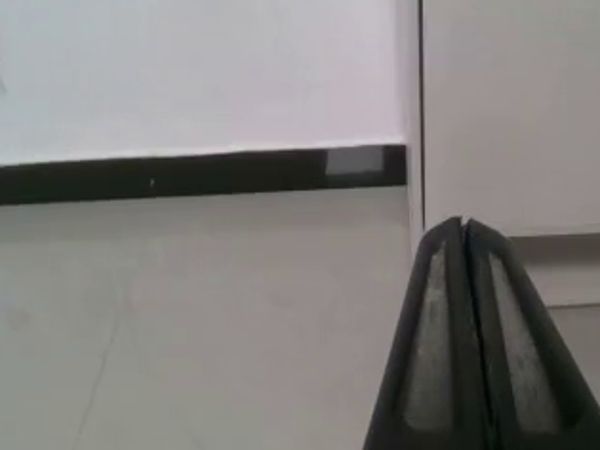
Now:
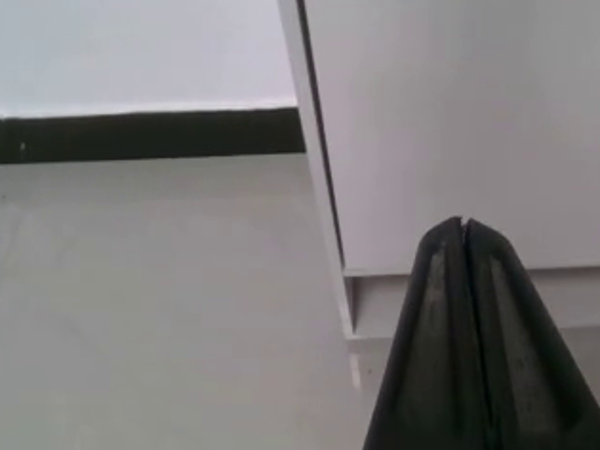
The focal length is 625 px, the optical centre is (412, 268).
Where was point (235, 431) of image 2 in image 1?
[334, 383]
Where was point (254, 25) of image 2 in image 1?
[346, 78]
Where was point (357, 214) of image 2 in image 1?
[444, 179]
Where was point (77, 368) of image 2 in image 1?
[201, 341]
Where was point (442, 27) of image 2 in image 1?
[514, 25]
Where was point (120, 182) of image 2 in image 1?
[228, 209]
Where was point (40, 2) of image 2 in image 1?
[192, 63]
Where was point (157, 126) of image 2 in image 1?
[261, 163]
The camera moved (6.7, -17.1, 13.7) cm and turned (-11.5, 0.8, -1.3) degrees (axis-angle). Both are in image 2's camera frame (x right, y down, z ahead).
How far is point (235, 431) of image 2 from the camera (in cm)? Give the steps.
Match in image 1: (334, 383)
Lens distortion: small
Without the rotation = (334, 383) rotated by (11.5, -0.8, 1.3) degrees = (325, 255)
Shift in y = 255 − 431 = -176 px
Pixels from centre = 255 − 268 = -13 px
Depth = (focal length × move down − pixels from centre × move ahead) / shift = (625 × (-17.1) − (-13) × 13.7) / (-176) = (-10687.5 − (-178.1)) / (-176) = -10509.4 / (-176) = 59.7 cm
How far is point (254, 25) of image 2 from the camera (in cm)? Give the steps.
Match in image 1: (346, 78)
Lens distortion: small
Without the rotation = (346, 78) rotated by (11.5, -0.8, 1.3) degrees = (337, -72)
Shift in y = -72 − 25 = -97 px
Pixels from centre = -72 − 268 = -340 px
Depth = (focal length × move down − pixels from centre × move ahead) / shift = (625 × (-17.1) − (-340) × 13.7) / (-97) = (-10687.5 − (-4658)) / (-97) = -6029.5 / (-97) = 62.2 cm
